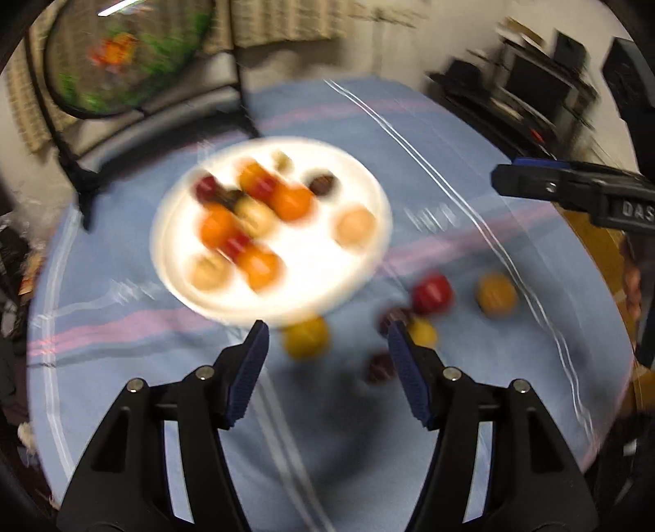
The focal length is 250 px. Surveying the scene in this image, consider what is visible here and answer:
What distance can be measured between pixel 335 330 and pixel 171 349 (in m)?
0.157

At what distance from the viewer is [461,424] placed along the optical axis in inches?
2.00

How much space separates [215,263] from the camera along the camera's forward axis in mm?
211

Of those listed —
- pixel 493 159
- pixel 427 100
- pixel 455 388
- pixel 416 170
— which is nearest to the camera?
pixel 455 388

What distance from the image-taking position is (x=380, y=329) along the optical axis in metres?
0.212

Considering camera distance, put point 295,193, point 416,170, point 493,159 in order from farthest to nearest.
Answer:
1. point 493,159
2. point 416,170
3. point 295,193

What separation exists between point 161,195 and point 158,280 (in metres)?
0.145

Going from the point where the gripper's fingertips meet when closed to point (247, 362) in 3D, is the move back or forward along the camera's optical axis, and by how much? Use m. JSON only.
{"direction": "back", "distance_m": 0.044}

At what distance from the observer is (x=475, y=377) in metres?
0.185

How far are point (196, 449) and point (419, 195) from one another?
330 millimetres

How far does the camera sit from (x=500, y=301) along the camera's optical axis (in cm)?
20.2

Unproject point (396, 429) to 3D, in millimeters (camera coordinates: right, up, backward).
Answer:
(56, -139, -166)

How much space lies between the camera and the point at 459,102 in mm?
896

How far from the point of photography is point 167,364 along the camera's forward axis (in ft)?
0.605

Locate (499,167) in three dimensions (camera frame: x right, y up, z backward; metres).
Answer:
(0.097, 0.051, -0.110)

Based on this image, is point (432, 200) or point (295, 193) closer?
point (295, 193)

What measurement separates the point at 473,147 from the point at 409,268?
0.313 meters

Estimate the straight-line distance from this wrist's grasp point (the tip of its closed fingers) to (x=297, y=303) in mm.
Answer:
92

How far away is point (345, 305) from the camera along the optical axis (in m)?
0.228

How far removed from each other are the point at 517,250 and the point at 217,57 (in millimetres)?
1087

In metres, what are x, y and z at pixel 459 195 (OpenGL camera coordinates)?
(0.182, 0.088, -0.305)

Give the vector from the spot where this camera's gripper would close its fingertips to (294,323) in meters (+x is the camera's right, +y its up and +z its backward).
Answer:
(-0.025, -0.014, -0.056)

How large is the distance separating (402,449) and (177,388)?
0.180 metres

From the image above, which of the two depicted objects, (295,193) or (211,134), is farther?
(211,134)

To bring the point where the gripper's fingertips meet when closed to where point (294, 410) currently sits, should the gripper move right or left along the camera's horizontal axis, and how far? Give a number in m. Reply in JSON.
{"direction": "left", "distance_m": 0.026}

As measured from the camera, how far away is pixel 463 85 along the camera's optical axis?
2.706 ft

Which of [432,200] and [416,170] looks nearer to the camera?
[432,200]
